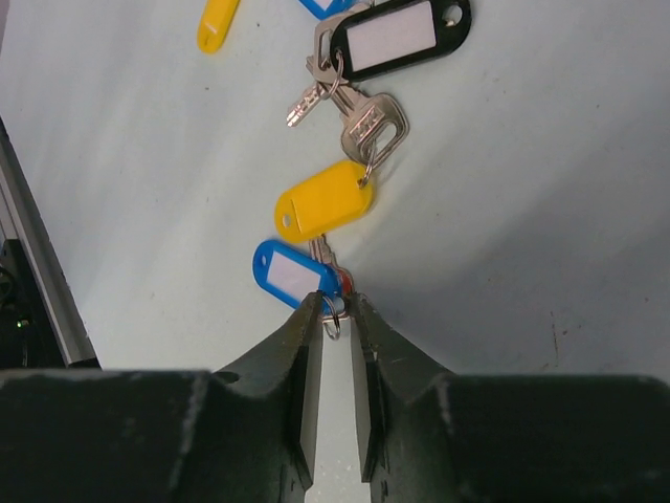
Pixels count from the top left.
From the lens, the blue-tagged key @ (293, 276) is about 170 millimeters away.
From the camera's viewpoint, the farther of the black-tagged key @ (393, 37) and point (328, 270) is point (328, 270).
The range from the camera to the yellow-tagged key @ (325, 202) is 156 millimeters.
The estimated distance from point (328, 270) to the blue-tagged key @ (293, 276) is 19 millimeters.
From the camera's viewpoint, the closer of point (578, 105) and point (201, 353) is point (578, 105).
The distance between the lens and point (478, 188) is 127 millimeters.
